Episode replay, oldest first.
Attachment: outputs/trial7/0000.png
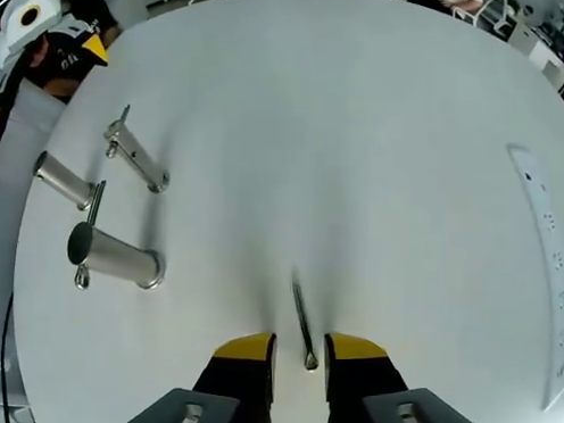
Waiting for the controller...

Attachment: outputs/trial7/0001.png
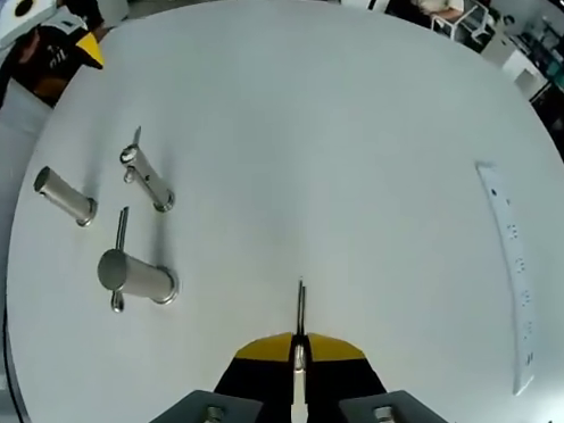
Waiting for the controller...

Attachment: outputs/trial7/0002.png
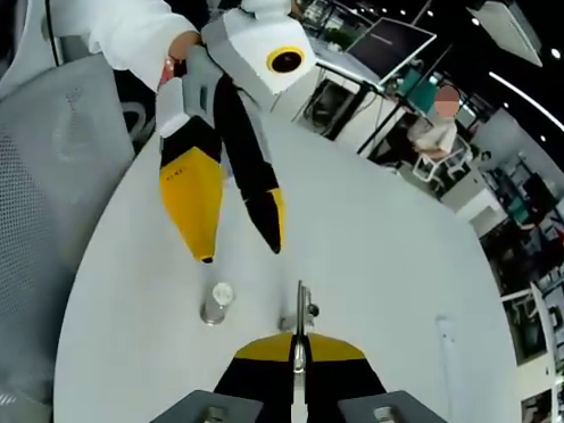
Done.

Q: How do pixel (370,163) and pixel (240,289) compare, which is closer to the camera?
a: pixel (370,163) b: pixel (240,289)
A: b: pixel (240,289)
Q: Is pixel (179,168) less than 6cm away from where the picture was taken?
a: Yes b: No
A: b: No
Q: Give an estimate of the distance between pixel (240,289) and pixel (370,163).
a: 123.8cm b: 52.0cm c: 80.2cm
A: b: 52.0cm
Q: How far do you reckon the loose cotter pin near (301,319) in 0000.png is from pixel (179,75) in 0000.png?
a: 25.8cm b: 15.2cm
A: a: 25.8cm
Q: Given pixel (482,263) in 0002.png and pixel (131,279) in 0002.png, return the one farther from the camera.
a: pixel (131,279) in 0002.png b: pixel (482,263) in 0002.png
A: b: pixel (482,263) in 0002.png
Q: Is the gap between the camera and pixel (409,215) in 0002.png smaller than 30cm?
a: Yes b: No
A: b: No
